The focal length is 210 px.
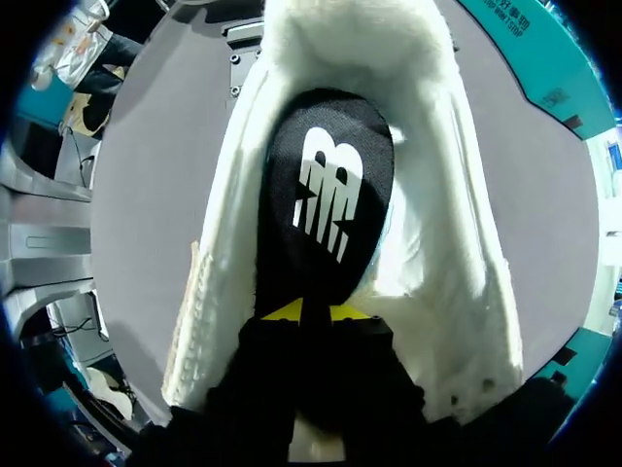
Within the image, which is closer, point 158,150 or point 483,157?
point 483,157

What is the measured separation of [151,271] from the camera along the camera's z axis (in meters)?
0.147

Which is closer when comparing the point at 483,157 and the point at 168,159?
the point at 483,157

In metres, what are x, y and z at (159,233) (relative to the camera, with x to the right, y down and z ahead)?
(-0.140, 0.009, 0.147)

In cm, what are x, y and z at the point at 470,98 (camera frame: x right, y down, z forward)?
(14.7, -11.8, 12.5)

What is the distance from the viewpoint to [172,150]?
0.149 m

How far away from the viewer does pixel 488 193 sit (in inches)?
4.87

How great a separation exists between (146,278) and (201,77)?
213 millimetres

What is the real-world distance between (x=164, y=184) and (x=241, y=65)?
0.129 m

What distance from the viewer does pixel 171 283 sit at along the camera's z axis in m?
0.144

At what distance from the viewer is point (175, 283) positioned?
0.470 feet

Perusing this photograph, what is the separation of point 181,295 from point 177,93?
20.5 cm

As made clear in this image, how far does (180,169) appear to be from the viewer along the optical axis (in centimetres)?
14.7

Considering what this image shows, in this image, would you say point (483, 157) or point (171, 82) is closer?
point (483, 157)

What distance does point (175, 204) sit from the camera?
146 mm

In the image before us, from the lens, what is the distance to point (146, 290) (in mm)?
147

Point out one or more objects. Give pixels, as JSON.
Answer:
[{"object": "black insole", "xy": [326, 186]}]
